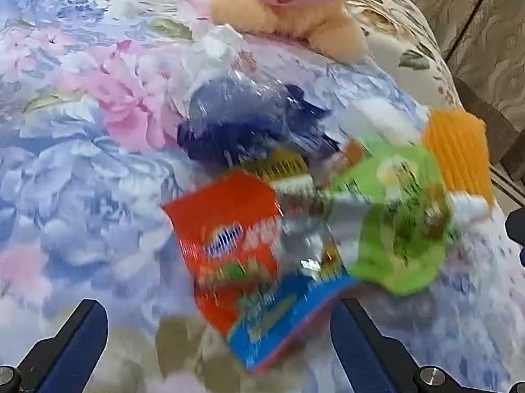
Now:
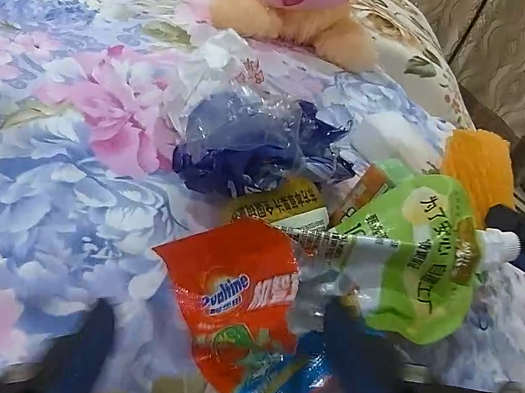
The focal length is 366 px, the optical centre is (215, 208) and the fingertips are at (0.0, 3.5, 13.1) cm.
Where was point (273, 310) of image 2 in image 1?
[262, 250]
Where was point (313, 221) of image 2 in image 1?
[299, 185]
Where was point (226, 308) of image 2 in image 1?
[223, 253]
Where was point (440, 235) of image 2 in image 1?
[410, 195]
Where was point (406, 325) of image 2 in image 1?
[384, 275]
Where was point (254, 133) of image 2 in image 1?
[246, 110]
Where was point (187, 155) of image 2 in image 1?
[190, 131]
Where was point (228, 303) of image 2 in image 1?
[224, 249]
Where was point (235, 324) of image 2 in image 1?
[230, 261]
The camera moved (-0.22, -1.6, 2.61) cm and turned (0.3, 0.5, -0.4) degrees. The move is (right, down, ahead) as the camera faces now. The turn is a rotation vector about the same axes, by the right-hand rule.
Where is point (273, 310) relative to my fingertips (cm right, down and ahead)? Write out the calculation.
Same point in image 1: (262, 250)
Lens distortion: small
With the camera's turn undone = (262, 250) rotated by (-0.3, -0.5, 0.4) degrees = (258, 252)
Shift in y = 252 − 310 = -58 px
Pixels from centre = 252 − 208 = 44 px
Depth = (focal length × move down − pixels from centre × move ahead) / shift = (366 × (-1.6) − 44 × 2.61) / (-58) = (-585.6 − 114.84) / (-58) = -700.44 / (-58) = 12.1 cm
Right of the camera ≈ 2.0 cm
Down from the camera ≈ 3.5 cm
From the fingertips = (right, down, depth) − fingertips = (2.0, 3.5, 12.1) − (0.0, 3.5, 13.1) = (2.0, 0.0, -1.0) cm
Would the fingertips close on that exact spot? maybe
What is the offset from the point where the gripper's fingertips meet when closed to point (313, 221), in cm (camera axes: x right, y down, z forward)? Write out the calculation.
Same point in image 1: (299, 185)
Lens distortion: small
With the camera's turn undone = (299, 185) rotated by (-0.3, -0.5, 0.4) degrees = (296, 188)
Shift in y = 188 − 221 = -33 px
Pixels from centre = 188 − 208 = -20 px
Depth = (focal length × move down − pixels from centre × move ahead) / shift = (366 × (-1.6) − (-20) × 2.61) / (-33) = (-585.6 − (-52.2)) / (-33) = -533.4 / (-33) = 16.2 cm
Right of the camera = (x − centre x) × depth / focal length = (313 − 215) × 16.2 / 366 = 4.3 cm
Down from the camera = (y − centre y) × depth / focal length = (221 − 208) × 16.2 / 366 = 0.6 cm
From the fingertips = (right, down, depth) − fingertips = (4.3, 0.6, 16.2) − (0.0, 3.5, 13.1) = (4.3, -2.9, 3.1) cm
Would the fingertips close on that exact spot? no
